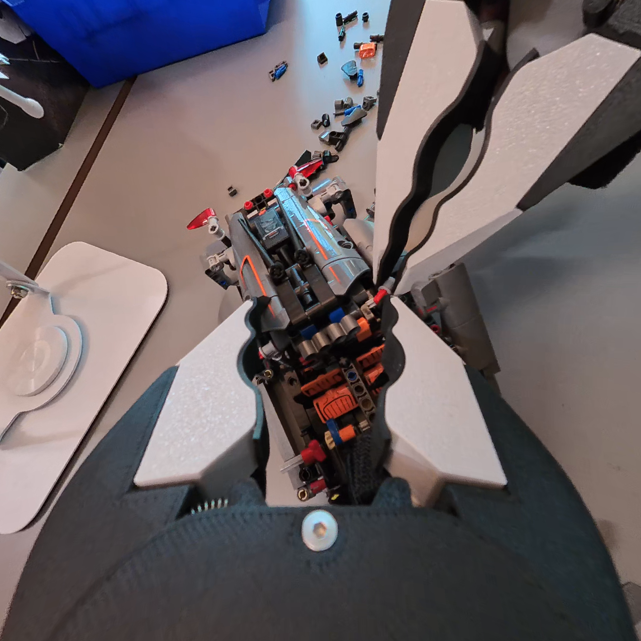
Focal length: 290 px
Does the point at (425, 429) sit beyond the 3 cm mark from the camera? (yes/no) Yes.
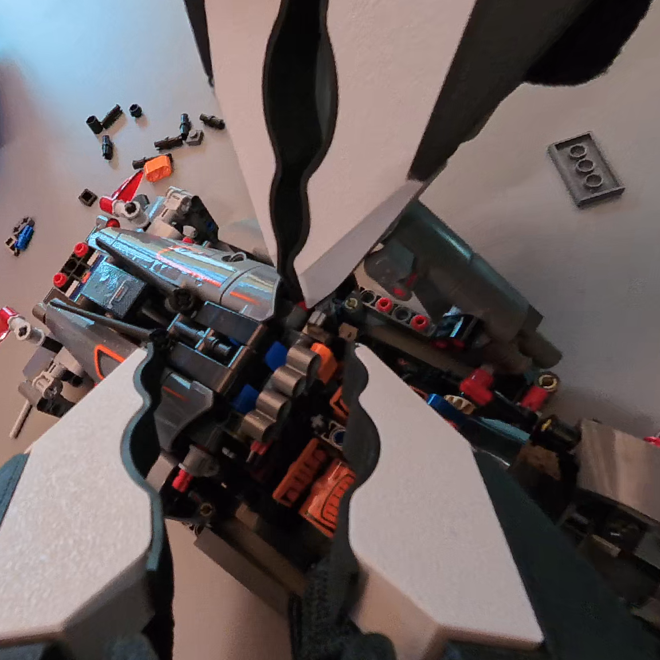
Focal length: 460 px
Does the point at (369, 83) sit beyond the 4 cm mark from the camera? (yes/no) Yes.
